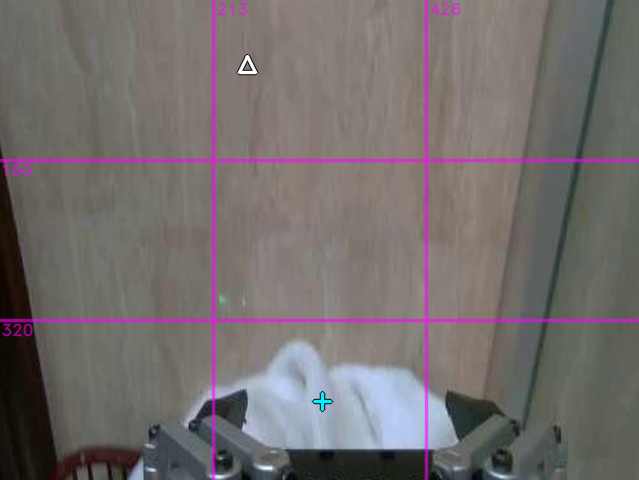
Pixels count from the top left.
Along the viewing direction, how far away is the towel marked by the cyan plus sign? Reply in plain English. The depth is 32.6 centimetres.
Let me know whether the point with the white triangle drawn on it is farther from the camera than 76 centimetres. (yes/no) no
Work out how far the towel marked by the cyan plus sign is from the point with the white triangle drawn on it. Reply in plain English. approx 22.7 centimetres
